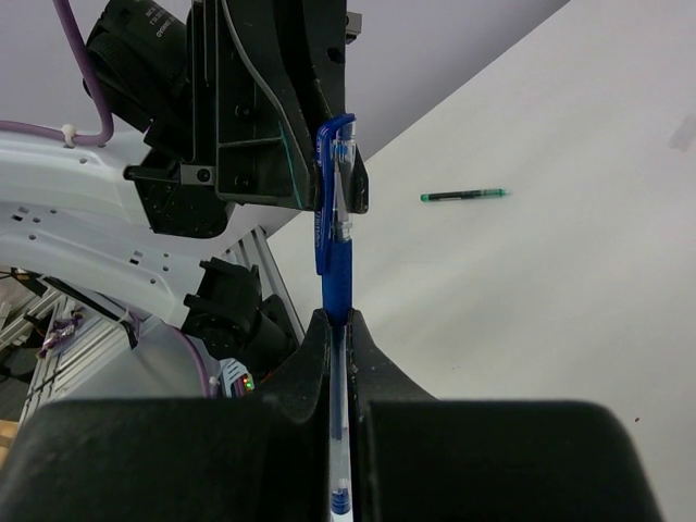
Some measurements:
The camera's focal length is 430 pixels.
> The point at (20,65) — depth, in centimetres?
54.4 centimetres.
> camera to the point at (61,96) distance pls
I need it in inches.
It's roughly 22.7 inches from the lens.
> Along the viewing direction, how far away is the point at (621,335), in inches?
About 13.5 inches from the camera.
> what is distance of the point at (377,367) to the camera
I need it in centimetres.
9.4 centimetres or so.
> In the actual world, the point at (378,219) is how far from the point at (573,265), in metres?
Looks like 0.274 metres.
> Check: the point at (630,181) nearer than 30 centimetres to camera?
no
